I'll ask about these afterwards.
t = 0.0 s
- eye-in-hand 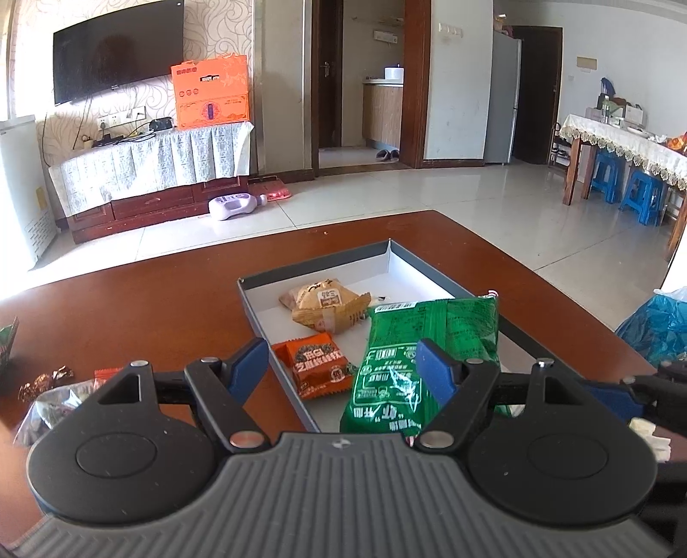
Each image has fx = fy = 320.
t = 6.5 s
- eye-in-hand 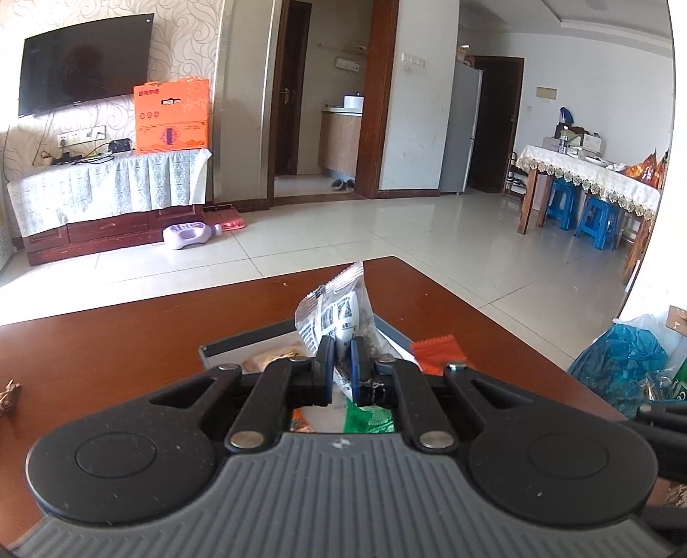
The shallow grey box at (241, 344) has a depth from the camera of 0.28 m.
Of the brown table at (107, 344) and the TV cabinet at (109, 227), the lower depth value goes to the brown table.
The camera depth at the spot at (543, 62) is 3.10 m.
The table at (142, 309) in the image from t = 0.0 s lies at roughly 0.30 m from the camera.
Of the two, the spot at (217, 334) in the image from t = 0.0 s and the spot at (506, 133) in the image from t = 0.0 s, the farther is the spot at (506, 133) in the image from t = 0.0 s.
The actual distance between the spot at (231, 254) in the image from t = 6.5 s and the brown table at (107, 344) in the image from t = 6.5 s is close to 1.34 m.
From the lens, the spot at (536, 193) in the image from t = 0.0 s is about 2.36 m away.
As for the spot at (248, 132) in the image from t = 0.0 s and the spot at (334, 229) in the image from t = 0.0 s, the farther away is the spot at (248, 132) in the image from t = 0.0 s.
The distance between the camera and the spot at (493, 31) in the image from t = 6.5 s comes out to 3.52 m.
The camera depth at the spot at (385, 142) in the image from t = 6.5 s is 2.68 m.
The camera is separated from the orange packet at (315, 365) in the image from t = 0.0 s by 0.22 m.
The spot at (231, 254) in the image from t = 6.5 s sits 1.58 m from the camera.
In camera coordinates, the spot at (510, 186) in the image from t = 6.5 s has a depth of 3.99 m.
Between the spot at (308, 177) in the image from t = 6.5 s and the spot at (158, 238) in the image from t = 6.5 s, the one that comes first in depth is the spot at (158, 238) in the image from t = 6.5 s.
